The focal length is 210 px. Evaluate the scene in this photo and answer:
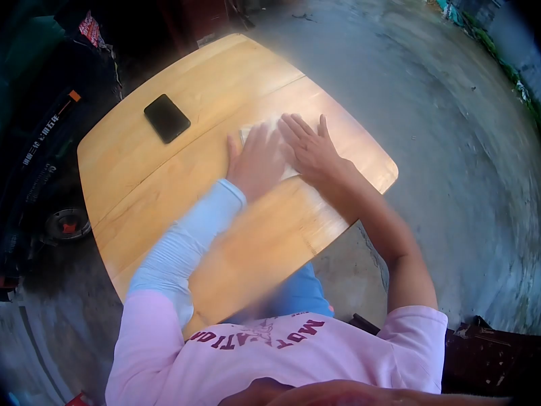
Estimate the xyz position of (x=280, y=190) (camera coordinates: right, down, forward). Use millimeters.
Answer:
(18, -22, 377)

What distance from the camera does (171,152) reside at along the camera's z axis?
1.367ft

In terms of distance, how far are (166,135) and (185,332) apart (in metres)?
0.427

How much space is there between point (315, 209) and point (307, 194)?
0.103 ft

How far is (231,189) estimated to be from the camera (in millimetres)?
335

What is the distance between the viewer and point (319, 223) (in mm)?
371

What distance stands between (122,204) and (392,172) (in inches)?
24.14

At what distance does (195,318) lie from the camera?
0.332 meters

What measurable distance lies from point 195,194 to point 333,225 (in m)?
0.273

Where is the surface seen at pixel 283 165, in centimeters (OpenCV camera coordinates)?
(2.4, -7.0, 38.1)

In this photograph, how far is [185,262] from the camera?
298 mm

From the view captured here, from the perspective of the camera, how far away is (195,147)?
41.7cm

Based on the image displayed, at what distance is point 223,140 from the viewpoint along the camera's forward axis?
415 millimetres

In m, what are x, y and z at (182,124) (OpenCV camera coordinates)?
(-0.201, -0.184, 0.425)

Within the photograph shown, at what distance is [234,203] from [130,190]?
0.272 meters

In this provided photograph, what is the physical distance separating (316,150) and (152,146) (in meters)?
0.370

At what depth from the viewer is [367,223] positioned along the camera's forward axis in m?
0.339

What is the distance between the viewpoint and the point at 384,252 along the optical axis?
0.325 meters
